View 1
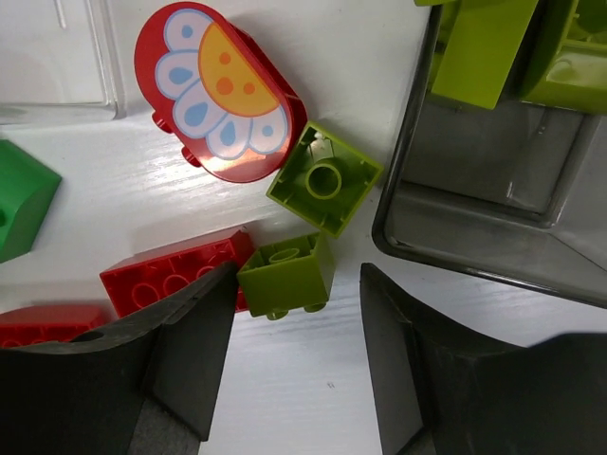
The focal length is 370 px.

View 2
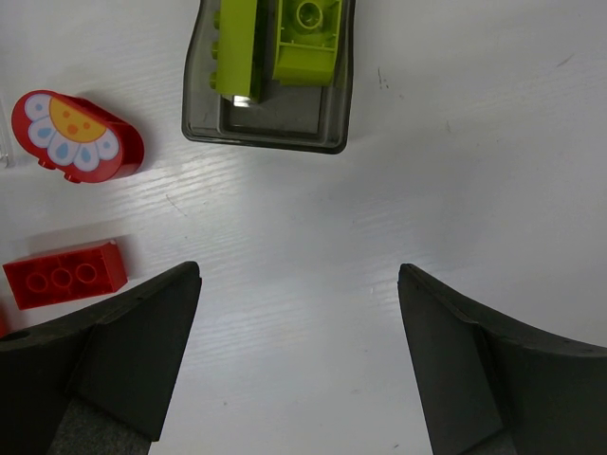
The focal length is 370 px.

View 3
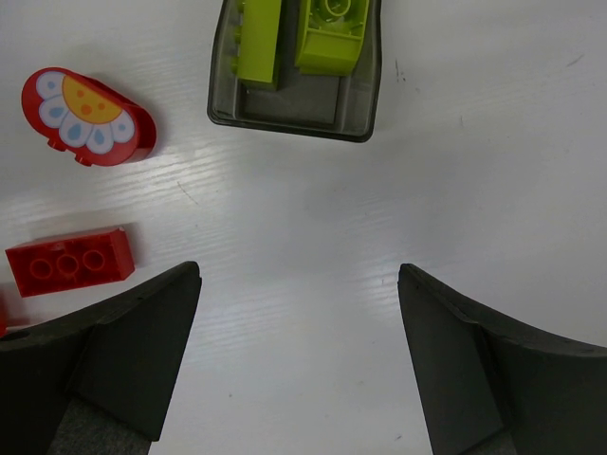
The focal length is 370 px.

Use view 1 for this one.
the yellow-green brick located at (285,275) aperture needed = 3.9 cm
